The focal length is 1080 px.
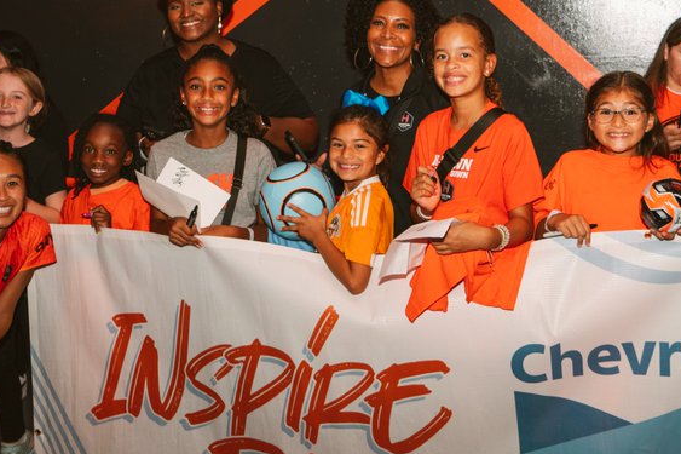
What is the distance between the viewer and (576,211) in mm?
3578

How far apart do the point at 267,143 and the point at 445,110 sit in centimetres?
101

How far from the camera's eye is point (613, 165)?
11.8ft

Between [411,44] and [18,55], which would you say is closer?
[411,44]

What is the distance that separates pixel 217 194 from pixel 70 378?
792mm

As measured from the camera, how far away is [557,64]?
558cm

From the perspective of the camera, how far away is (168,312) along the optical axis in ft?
12.1

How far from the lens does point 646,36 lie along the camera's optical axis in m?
5.45

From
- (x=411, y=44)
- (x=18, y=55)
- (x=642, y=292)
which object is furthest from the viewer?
(x=18, y=55)

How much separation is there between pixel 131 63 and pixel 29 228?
2.57 m

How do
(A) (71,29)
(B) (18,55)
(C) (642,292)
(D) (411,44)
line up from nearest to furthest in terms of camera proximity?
(C) (642,292) < (D) (411,44) < (B) (18,55) < (A) (71,29)

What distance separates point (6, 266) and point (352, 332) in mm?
1283

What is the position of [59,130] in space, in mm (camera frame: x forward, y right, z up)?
(4940, -1240, 436)

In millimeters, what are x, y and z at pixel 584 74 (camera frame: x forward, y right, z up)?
(5559, 1290, 804)

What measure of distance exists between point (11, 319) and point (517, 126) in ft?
6.32

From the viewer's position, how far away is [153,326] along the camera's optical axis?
12.2 ft

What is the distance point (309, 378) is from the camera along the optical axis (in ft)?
11.6

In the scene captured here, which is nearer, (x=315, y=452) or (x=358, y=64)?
(x=315, y=452)

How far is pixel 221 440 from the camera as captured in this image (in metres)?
3.62

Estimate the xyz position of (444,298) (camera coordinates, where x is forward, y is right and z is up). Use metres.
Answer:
(3.39, 0.33, -0.22)

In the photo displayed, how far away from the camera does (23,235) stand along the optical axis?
3.87 m

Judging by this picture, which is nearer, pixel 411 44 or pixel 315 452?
pixel 315 452

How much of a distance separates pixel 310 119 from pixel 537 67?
148cm
